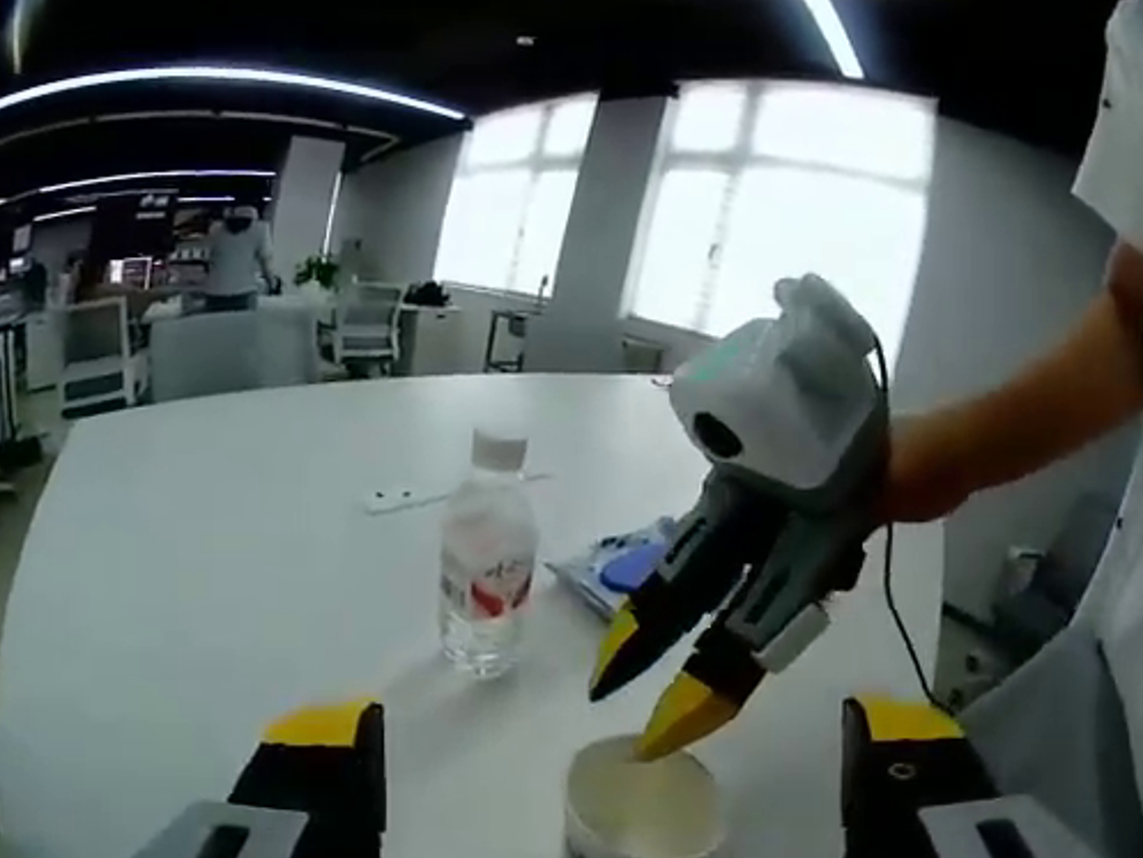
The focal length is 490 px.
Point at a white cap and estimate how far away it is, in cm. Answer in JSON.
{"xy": [495, 452], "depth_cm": 26.2}
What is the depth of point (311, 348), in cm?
96.7
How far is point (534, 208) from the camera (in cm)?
334.5
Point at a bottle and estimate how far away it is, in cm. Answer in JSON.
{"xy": [491, 534], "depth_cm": 27.1}
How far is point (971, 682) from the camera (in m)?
1.480
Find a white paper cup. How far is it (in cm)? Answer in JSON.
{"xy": [638, 820], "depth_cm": 18.7}
